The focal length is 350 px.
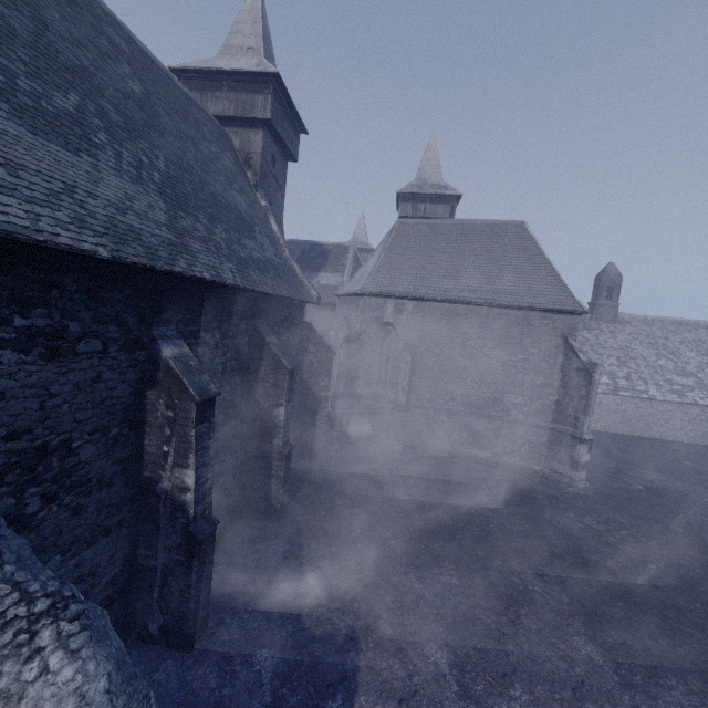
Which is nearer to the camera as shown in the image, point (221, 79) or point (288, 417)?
point (288, 417)

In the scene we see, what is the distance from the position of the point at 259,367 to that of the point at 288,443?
2539 mm

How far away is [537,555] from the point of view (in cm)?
1049

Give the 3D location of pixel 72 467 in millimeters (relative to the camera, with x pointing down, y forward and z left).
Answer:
(1593, 4973, 3955)

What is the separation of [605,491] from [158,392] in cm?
1797

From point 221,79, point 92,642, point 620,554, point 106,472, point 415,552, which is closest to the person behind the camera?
point 92,642

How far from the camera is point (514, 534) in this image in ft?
37.6

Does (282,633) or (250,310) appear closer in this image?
(282,633)

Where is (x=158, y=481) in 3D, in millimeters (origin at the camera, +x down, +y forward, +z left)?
(2284, 6328, 3490)

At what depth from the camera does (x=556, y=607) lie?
8.55 meters

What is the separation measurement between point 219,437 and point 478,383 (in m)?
12.1

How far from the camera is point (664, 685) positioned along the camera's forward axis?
6867 mm

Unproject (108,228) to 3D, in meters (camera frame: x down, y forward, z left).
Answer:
(-1.78, 5.02, 3.47)

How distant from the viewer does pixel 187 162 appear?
924cm

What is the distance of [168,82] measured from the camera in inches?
410

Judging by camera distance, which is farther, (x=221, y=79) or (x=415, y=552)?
(x=221, y=79)

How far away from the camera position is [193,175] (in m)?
9.22

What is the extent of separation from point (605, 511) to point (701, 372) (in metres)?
21.1

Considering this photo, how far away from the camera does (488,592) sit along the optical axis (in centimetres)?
884

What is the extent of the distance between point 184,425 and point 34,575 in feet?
10.4

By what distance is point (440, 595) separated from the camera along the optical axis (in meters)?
8.57

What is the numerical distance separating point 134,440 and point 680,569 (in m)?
15.1

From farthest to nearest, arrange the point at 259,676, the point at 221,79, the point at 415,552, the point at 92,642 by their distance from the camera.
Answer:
the point at 221,79 > the point at 415,552 > the point at 259,676 > the point at 92,642
